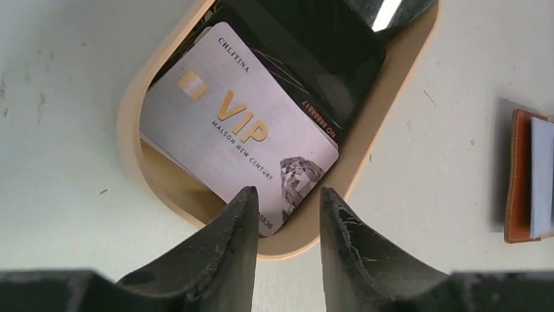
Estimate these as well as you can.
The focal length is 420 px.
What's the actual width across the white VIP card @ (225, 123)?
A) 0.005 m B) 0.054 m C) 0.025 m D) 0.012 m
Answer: B)
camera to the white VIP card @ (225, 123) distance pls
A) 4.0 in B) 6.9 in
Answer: B)
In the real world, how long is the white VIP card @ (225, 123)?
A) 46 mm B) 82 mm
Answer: B)
